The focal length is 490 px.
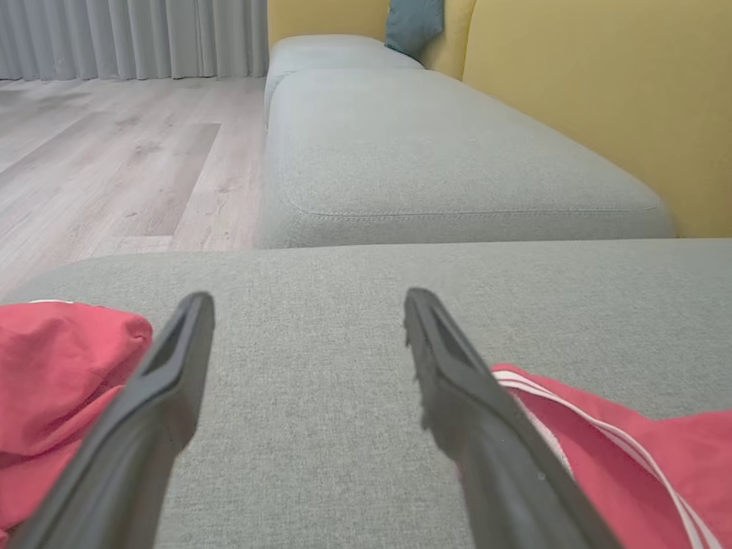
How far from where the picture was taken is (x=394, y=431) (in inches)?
10.36

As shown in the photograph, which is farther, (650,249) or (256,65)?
(256,65)

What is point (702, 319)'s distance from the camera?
36.5cm

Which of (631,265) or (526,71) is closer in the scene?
(631,265)

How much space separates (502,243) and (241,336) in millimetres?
285

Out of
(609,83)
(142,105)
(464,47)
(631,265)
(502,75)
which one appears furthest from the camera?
(142,105)

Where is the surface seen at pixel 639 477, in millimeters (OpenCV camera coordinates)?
(115, 86, 220)

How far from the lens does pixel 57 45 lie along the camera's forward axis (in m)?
3.166

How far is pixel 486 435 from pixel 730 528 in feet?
0.634

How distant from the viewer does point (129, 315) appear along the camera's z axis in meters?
0.279

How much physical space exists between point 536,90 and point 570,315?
91.9 centimetres

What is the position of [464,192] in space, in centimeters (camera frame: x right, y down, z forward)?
(12.8, -10.9, 66.2)

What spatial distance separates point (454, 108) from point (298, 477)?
3.065 feet

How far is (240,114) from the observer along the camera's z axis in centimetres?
248.9

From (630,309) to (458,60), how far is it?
56.93 inches

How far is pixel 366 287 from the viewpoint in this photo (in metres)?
0.390

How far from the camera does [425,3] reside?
1706 millimetres

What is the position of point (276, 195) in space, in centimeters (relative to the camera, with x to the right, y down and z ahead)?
(-12.9, -11.4, 69.3)

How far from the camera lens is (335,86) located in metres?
1.203

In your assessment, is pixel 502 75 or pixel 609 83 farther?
pixel 502 75

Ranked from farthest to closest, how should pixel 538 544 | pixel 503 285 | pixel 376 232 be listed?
pixel 376 232, pixel 503 285, pixel 538 544

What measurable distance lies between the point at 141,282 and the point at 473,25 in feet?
4.692

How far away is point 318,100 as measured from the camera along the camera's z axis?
107.0 cm
